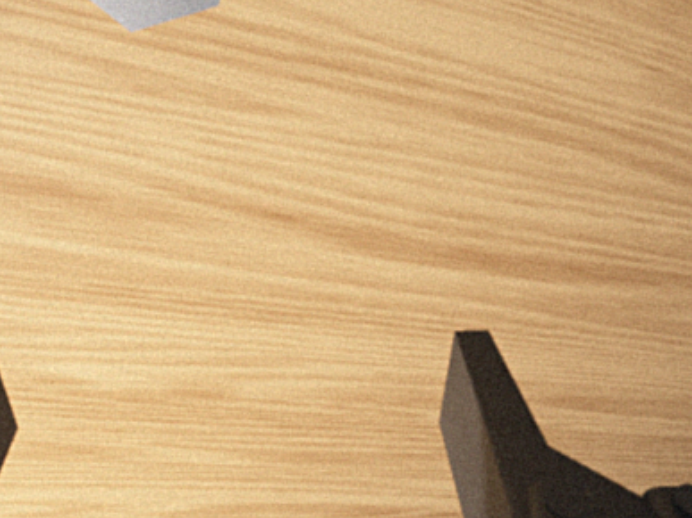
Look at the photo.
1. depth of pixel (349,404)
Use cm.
33.3 centimetres.
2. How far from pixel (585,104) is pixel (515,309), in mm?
105 millimetres.
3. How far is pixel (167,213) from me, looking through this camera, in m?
0.225 metres.
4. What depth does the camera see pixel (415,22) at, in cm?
19.9 centimetres.
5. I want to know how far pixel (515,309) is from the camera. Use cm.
30.9 centimetres.
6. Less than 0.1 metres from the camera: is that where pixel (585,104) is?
No.
